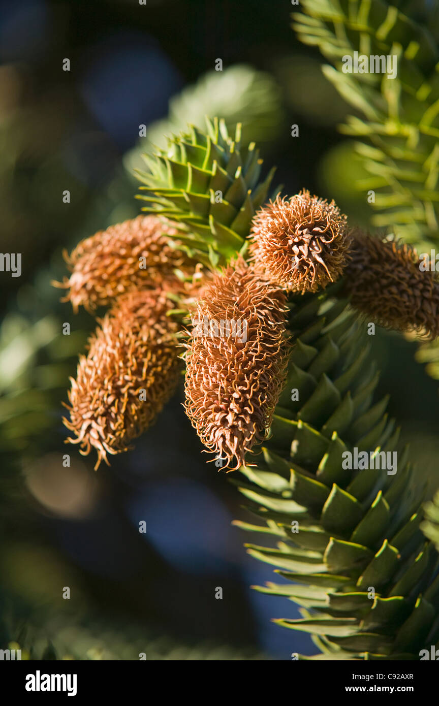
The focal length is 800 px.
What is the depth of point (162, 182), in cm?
49.0
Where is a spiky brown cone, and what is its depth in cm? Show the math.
Position in the image: (236, 361)
Edges: (225, 467), (246, 264)
Size in the image = sqrt((246 - 225)**2 + (467 - 264)**2) = 204 px
True size ~ 10.5 cm
Distance = focal length * true size / size in the image = 800 * 10.5 / 204 = 41.2 cm
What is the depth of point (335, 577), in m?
0.491
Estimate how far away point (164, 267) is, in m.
0.505
